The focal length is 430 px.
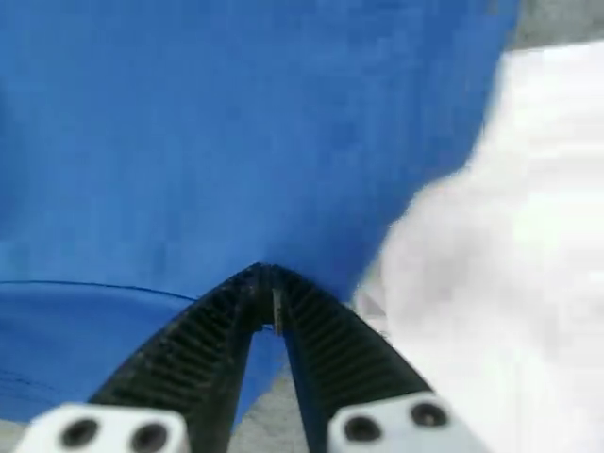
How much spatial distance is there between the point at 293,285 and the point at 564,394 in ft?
0.35

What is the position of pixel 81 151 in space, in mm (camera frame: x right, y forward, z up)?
(-64, 128, 21)

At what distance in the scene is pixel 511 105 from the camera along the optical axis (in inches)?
4.68

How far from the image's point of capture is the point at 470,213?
0.425ft

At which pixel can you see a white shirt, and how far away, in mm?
(510, 236), 131 mm

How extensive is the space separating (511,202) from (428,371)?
0.210ft

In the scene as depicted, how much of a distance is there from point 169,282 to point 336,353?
2.80 inches

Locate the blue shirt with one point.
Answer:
(236, 123)

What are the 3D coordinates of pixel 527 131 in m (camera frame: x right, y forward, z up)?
(0.065, 0.121, 0.025)

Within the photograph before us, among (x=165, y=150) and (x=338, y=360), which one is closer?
(x=338, y=360)

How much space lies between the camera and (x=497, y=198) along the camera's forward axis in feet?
0.42

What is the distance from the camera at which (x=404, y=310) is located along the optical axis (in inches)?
5.69

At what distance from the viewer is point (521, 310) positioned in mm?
140

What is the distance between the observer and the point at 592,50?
11.4 cm

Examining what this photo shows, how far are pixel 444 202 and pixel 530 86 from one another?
3.8cm

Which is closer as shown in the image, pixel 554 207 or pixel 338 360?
pixel 338 360

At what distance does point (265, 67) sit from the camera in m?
0.11

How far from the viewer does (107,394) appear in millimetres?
82

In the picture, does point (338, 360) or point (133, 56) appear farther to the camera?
point (133, 56)
